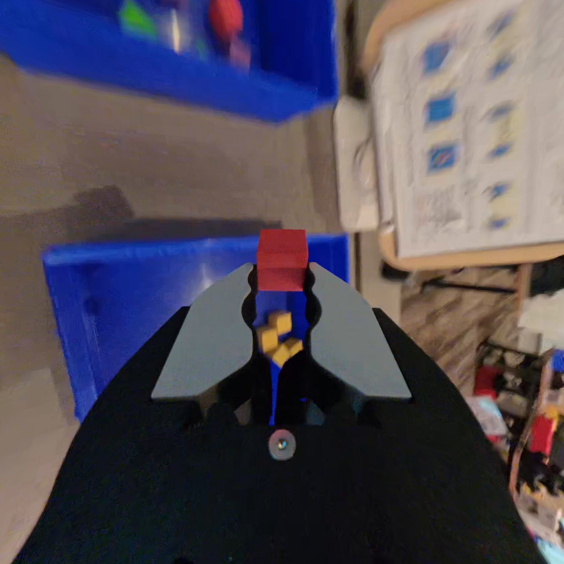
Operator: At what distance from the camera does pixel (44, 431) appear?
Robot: Roughly 226 millimetres
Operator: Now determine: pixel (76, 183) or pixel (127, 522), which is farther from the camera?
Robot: Pixel (76, 183)
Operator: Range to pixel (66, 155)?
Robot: Roughly 216 millimetres
